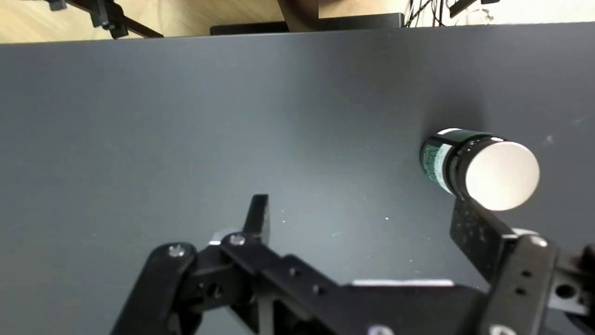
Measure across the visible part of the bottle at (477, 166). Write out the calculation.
Physical size ≈ 12.0 cm
Edges: (422, 146), (536, 188)
Size in the image = sqrt((536 - 422)^2 + (188 - 146)^2) = 121 px
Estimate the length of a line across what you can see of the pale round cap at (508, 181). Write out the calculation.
Physical size ≈ 5.4 cm
Edges: (479, 152), (526, 199)
Size in the image = sqrt((526 - 479)^2 + (199 - 152)^2) = 66 px
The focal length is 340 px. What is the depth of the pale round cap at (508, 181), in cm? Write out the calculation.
Distance from the camera = focal length * physical size / size in the image = 340 * 5.4 / 66 = 27.8 cm
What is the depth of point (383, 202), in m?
0.40
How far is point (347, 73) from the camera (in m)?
0.38
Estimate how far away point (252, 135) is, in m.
0.39
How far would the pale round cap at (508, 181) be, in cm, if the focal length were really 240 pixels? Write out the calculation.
Distance from the camera = focal length * physical size / size in the image = 240 * 5.4 / 66 = 19.6 cm
